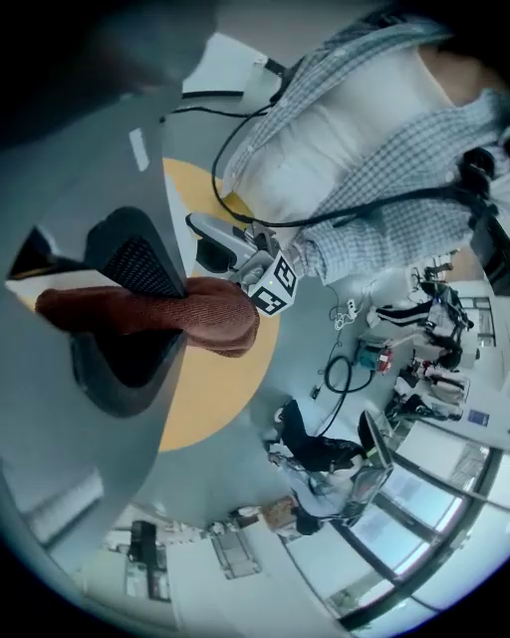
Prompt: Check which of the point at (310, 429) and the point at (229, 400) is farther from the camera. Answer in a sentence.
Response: It would be the point at (310, 429).

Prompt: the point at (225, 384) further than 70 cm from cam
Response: No

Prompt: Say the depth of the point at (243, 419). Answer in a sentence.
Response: The depth is 125.9 cm.

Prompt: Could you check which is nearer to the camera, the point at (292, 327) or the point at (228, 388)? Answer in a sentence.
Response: The nearer one is the point at (228, 388).

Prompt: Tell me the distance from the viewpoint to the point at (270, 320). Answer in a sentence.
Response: The point at (270, 320) sits about 48.3 cm away.

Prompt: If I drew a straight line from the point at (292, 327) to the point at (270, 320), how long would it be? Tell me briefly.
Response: About 95.3 cm, straight-line.

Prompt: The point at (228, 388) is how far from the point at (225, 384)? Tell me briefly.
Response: Approximately 1.8 cm.

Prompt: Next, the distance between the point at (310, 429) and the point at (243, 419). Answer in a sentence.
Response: It's about 92.6 cm.

